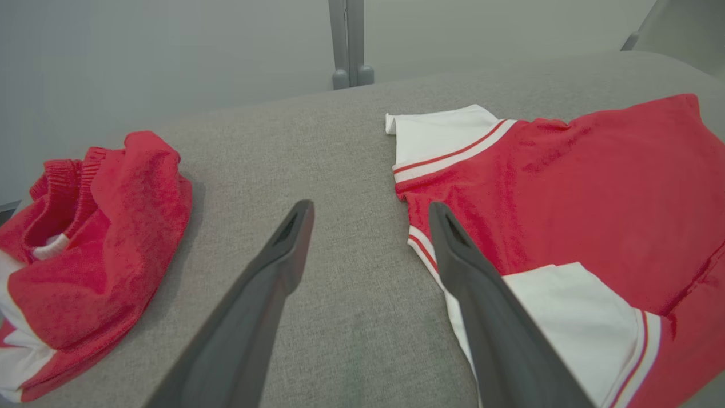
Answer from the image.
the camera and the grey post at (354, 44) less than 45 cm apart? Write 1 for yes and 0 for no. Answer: 0
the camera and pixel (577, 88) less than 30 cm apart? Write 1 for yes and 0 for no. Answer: 0
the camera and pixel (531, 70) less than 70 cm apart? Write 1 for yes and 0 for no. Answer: 1
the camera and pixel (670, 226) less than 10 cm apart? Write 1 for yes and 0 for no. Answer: 0
